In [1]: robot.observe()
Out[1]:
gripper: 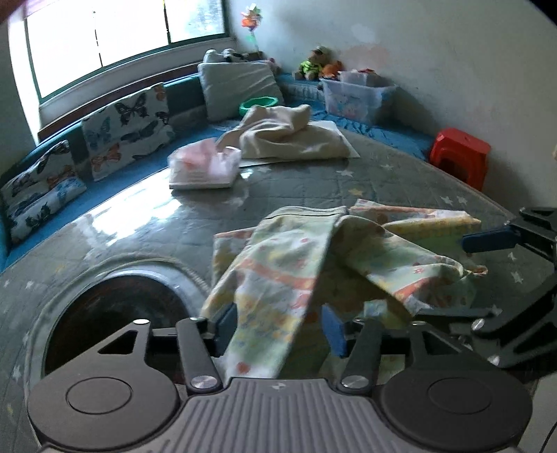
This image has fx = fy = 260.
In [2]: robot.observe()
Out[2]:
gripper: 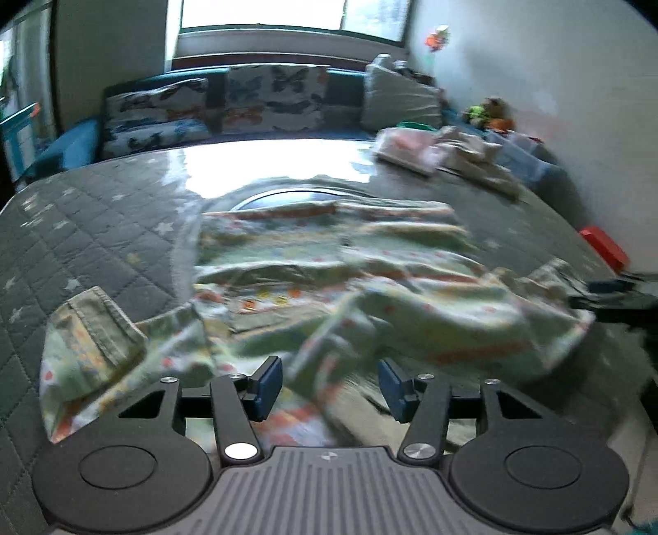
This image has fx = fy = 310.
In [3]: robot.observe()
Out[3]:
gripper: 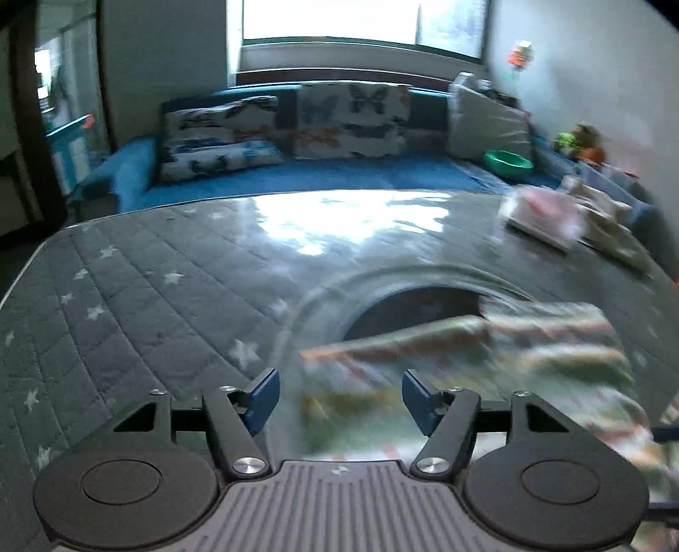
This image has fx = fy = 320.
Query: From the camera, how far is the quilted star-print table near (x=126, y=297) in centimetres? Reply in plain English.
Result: The depth at the quilted star-print table near (x=126, y=297) is 28.0 centimeters.
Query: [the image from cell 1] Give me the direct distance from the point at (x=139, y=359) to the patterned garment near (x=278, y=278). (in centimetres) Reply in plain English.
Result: distance from the point at (x=139, y=359) to the patterned garment near (x=278, y=278) is roughly 16.4 centimeters
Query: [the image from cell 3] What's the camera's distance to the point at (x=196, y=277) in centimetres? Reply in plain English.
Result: Seen from the camera, the point at (x=196, y=277) lies at a depth of 30.8 centimeters.
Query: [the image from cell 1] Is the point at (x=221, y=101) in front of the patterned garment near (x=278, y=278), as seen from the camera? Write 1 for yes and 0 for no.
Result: 0
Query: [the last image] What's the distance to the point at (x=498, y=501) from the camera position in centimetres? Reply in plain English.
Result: The z-distance from the camera to the point at (x=498, y=501) is 4.6 centimeters.
